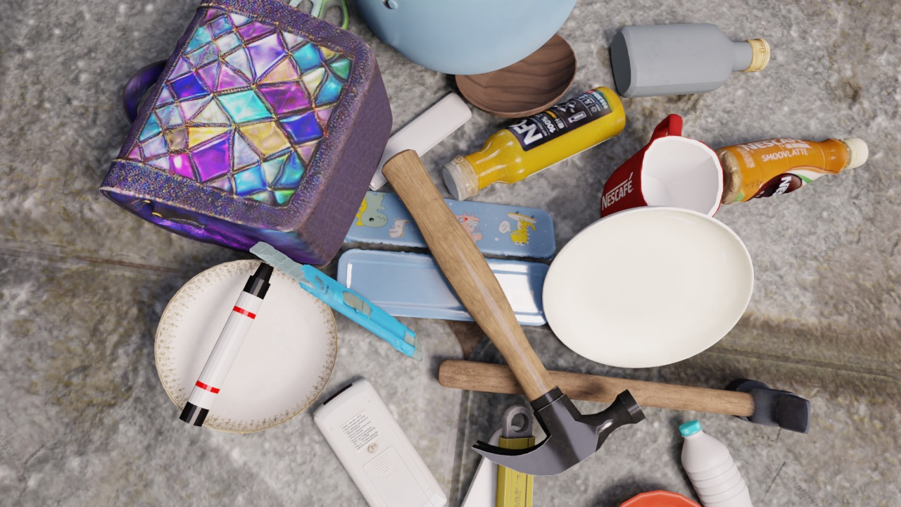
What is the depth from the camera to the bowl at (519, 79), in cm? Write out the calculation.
Edge pixels: (465, 99), (574, 54)
Real size across the view ≈ 11.8 cm
Size in the image = √((574 - 465)² + (99 - 54)²) = 118 px
Focal length ≈ 650 px
Depth = focal length · real size / size in the image = 650 · 11.8 / 118 = 65.0 cm
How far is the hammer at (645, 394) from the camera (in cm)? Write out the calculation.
Edge pixels: (441, 363), (809, 410)
Real size across the view ≈ 33.6 cm
Size in the image = √((809 - 441)² + (410 - 363)²) = 371 px
Depth = focal length · real size / size in the image = 650 · 33.6 / 371 = 58.9 cm
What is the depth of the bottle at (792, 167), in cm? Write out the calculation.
Edge pixels: (723, 176), (868, 150)
Real size across the view ≈ 15.3 cm
Size in the image = √((868 - 723)² + (176 - 150)²) = 147 px
Depth = focal length · real size / size in the image = 650 · 15.3 / 147 = 67.7 cm
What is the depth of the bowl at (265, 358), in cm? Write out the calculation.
Edge pixels: (153, 346), (337, 346)
Real size across the view ≈ 15.9 cm
Size in the image = 337 - 153 = 184 px
Depth = focal length · real size / size in the image = 650 · 15.9 / 184 = 56.2 cm
